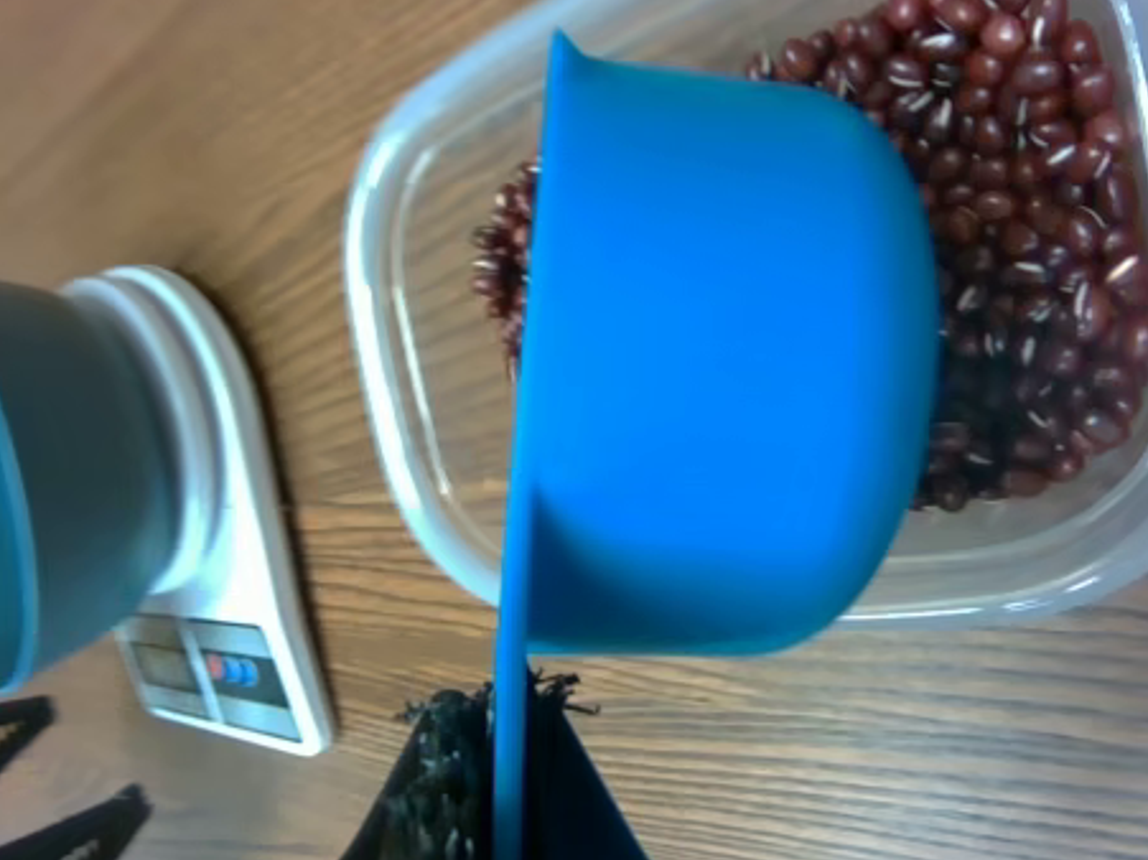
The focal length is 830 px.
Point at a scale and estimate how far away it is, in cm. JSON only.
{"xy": [212, 639], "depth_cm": 37.1}
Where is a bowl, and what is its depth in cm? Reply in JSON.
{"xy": [1027, 563], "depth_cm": 12.4}
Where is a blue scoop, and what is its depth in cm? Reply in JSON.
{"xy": [729, 382], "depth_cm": 9.6}
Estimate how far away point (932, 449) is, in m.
0.15
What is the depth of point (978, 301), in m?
0.14
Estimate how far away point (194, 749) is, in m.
0.44
